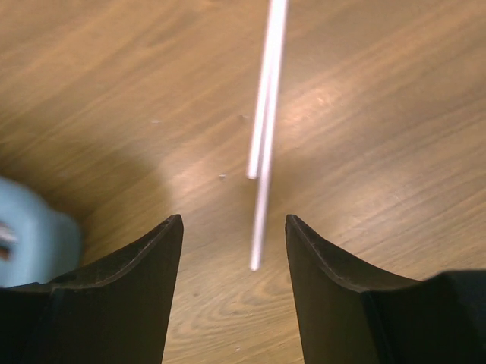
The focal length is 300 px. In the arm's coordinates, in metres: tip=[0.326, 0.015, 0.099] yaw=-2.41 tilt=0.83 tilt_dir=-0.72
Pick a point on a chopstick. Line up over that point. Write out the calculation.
Chopstick: at (259, 170)
Going straight down, the gripper lands at: (251, 204)
Error right in the picture ≈ 0.006 m
Error up in the picture ≈ 0.027 m
Picture right, in the arm's axes = (cos(yaw), sin(yaw)) = (cos(-2.41), sin(-2.41)) = (-0.744, -0.668)
Picture up, in the arm's axes = (-sin(yaw), cos(yaw)) = (0.668, -0.744)
Move = error right · picture right + error up · picture up = 0.006 · (-0.744, -0.668) + 0.027 · (0.668, -0.744) = (0.014, -0.024) m
Goal = tip + move = (0.326, 0.015) + (0.014, -0.024) = (0.340, -0.009) m
Distance to move = √(0.014² + (-0.024)²) = 0.028 m
Lined up before moving (within 0.02 m)? 0.028 ≥ 0.02, so no
